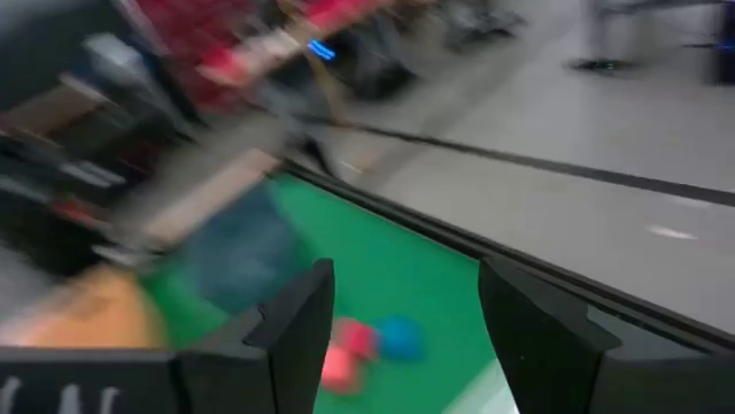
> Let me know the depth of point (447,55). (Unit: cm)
The distance between the lens and point (447,55) is 338.4 cm.
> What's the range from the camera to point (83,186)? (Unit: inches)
The camera is separated from point (83,186) by 16.9 in.
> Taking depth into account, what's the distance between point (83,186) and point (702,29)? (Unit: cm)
Measured in 3D, the distance from point (83,186) to point (702,29) is 293.0 cm.
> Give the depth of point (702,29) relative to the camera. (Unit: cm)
The distance from the camera to point (702,29) is 207.5 cm.
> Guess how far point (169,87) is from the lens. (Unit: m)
From the lens, point (169,87) is about 3.468 m away.
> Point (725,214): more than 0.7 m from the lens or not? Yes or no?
yes
